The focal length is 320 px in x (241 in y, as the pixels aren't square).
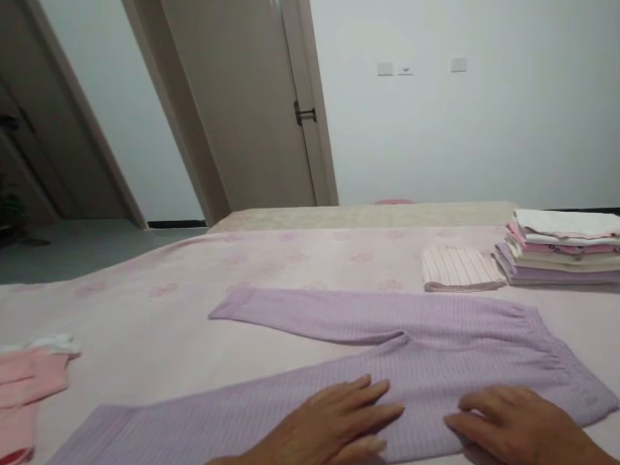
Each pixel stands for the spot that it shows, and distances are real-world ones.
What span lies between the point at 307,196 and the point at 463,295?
1948 mm

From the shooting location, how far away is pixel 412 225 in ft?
2.914

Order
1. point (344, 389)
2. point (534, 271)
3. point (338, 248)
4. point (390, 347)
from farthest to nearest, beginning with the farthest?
point (338, 248)
point (534, 271)
point (390, 347)
point (344, 389)

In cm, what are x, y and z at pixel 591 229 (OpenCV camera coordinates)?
(47.2, -0.3, 43.3)

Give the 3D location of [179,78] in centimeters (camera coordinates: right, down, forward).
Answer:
(-67.7, -111.1, 190.0)

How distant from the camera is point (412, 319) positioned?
49.0 centimetres

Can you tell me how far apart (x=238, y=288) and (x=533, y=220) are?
23.14 inches

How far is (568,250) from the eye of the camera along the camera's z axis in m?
0.450

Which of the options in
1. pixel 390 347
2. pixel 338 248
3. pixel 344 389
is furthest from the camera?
pixel 338 248

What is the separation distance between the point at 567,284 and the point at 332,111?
300.7 centimetres

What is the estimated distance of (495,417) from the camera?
0.901ft

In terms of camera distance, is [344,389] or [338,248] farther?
[338,248]

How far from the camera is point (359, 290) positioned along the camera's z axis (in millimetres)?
607

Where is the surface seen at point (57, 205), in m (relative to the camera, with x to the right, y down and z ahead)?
(-1.681, -0.269, 2.772)

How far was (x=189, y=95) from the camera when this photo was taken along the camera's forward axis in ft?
6.477

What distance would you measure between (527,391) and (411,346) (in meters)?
0.167

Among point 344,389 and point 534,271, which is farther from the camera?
point 534,271

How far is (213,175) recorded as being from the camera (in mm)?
2241

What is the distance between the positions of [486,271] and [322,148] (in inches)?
63.40

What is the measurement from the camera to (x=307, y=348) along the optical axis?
19.02 inches

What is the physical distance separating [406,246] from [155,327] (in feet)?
1.712

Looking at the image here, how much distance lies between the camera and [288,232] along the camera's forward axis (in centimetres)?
97.0
